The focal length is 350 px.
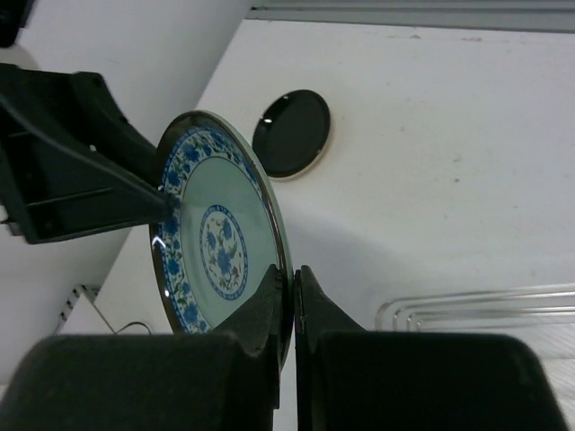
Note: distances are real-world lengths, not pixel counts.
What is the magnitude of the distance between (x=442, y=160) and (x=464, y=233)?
0.097 meters

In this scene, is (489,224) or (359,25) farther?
(359,25)

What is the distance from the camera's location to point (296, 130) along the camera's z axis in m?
0.557

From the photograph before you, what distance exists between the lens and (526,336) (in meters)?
0.338

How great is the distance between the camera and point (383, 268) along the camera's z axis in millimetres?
435

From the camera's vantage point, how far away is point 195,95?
86.2 cm

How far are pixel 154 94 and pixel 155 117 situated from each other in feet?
0.164

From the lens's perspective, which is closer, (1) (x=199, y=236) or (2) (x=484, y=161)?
(1) (x=199, y=236)

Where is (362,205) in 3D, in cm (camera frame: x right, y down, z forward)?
(10.3, -1.7, 47.5)

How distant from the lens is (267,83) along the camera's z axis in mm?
647

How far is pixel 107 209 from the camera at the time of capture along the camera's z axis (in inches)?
8.28

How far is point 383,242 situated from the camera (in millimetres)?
444

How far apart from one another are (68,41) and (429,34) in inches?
24.82

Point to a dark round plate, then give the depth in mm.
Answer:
(290,133), 562 mm

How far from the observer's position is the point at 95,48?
681 millimetres

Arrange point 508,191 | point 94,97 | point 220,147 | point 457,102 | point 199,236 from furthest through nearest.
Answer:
1. point 457,102
2. point 508,191
3. point 94,97
4. point 199,236
5. point 220,147

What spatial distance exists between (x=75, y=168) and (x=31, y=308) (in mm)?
771

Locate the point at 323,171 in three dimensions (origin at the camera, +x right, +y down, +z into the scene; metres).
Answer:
(0.056, -0.070, 0.524)
